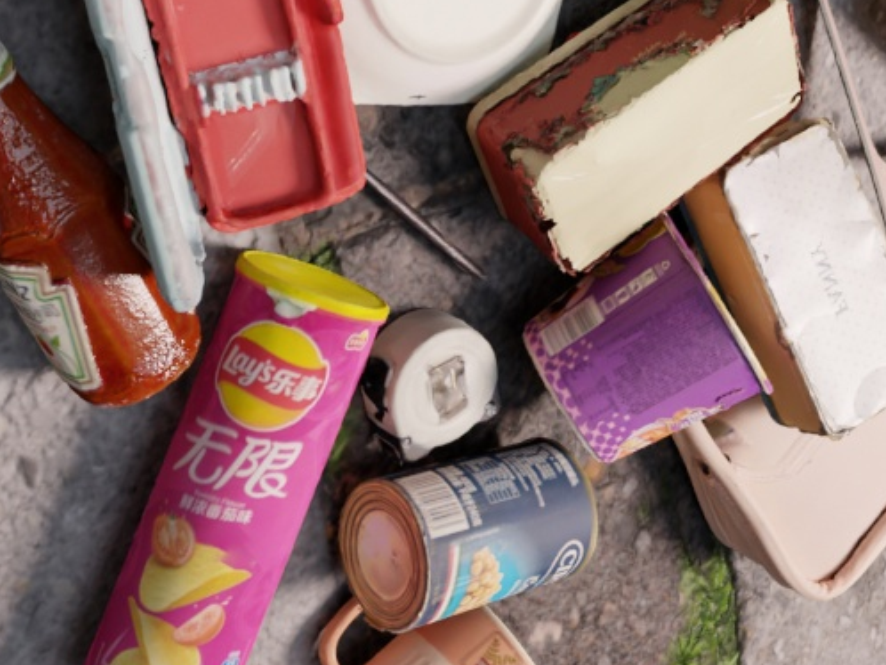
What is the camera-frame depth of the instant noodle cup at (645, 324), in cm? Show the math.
Edge pixels: (612, 252), (708, 418)
Real size across the view ≈ 10.0 cm
Size in the image = sqrt((708 - 612)^2 + (418 - 252)^2) = 192 px
Focal length ≈ 1630 px
Distance = focal length * real size / size in the image = 1630 * 10.0 / 192 = 84.9 cm
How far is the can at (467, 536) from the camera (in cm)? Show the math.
Edge pixels: (344, 570), (590, 488)
Real size across the view ≈ 13.1 cm
Size in the image = sqrt((590 - 344)^2 + (570 - 488)^2) = 259 px
Distance = focal length * real size / size in the image = 1630 * 13.1 / 259 = 82.4 cm
